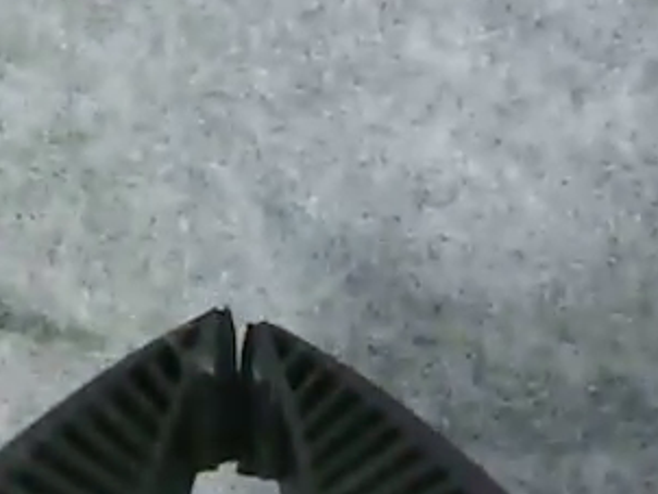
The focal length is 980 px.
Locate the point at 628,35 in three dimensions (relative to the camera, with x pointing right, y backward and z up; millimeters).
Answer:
(49, -158, 34)

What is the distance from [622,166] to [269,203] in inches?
2.21

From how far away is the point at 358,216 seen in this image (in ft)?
0.515

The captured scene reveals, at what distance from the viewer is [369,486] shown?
9.8 centimetres

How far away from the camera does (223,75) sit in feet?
0.535

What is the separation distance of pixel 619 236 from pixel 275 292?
5.4 centimetres

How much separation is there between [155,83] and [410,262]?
52mm

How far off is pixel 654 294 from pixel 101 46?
0.098m

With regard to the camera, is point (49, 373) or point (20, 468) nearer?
point (20, 468)

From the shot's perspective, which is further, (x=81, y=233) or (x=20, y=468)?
(x=81, y=233)

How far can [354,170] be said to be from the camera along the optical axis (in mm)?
158

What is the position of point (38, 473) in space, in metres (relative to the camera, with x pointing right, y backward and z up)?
(-0.028, -0.096, -0.022)

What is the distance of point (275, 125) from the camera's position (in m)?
0.161

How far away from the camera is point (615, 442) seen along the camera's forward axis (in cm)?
14.6

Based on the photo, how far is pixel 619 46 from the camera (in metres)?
0.158

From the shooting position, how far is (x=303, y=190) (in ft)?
0.519

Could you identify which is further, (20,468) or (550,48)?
(550,48)

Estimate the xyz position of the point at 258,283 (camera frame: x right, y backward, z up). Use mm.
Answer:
(-11, -156, -6)

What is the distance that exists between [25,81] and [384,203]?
6.5cm

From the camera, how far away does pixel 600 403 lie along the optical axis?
148 mm
